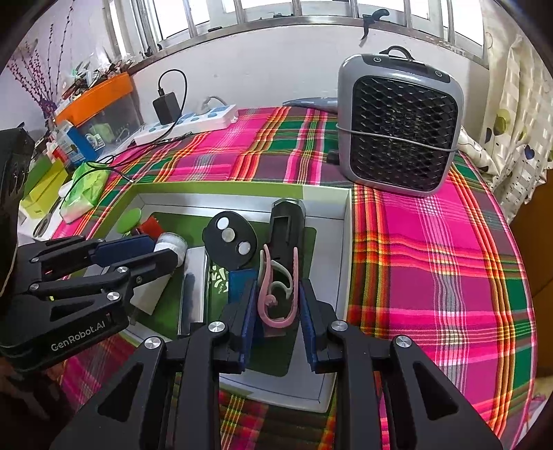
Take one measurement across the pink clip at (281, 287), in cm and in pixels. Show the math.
Real size ≈ 1.9 cm
Endpoints: (261, 285), (297, 289)
Apparent size = √((297 − 261)² + (289 − 285)²) = 36 px
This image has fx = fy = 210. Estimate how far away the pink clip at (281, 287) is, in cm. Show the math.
Distance from the camera = focal length × real size ÷ apparent size = 210 × 1.9 ÷ 36 = 11.1 cm
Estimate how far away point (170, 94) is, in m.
0.34
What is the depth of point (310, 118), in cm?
33.3
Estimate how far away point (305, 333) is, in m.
0.09
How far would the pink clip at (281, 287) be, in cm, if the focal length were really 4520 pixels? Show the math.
Distance from the camera = focal length × real size ÷ apparent size = 4520 × 1.9 ÷ 36 = 238.6 cm
